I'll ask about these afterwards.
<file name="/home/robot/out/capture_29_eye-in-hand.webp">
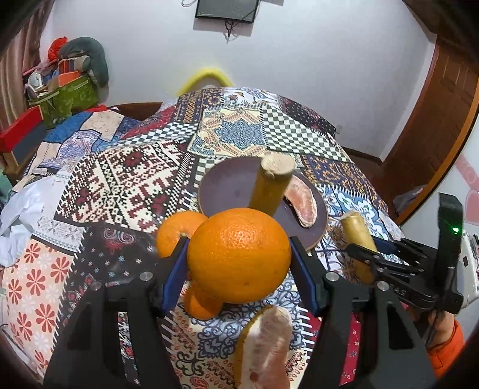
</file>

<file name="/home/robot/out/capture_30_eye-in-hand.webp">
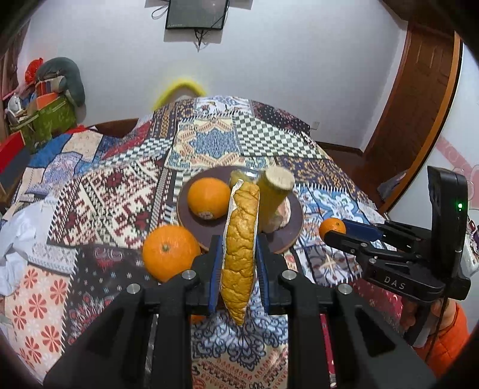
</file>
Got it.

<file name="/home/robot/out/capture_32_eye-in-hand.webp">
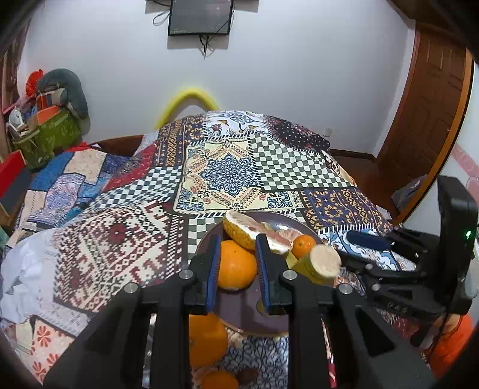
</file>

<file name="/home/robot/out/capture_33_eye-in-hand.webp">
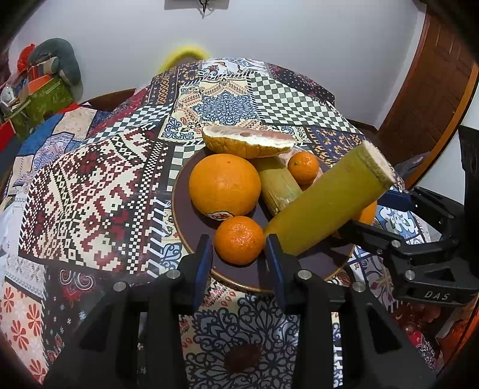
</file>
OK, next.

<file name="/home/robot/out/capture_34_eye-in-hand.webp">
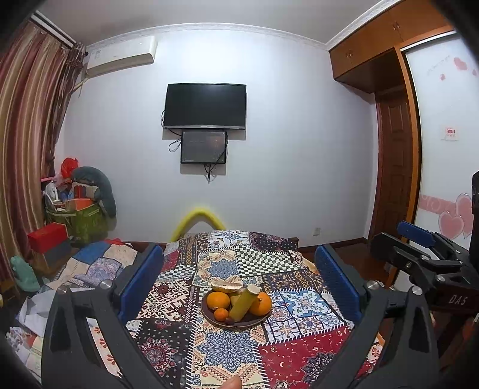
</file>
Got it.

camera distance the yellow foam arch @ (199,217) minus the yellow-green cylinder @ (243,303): 50.9 in
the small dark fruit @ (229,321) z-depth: 14.8 in
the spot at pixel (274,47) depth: 59.0 in
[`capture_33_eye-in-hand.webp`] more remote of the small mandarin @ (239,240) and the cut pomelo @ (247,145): the cut pomelo
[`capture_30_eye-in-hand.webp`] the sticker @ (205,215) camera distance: 9.5 in
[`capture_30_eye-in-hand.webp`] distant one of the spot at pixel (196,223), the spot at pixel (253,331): the spot at pixel (196,223)
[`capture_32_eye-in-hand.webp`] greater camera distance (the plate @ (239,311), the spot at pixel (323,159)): the spot at pixel (323,159)
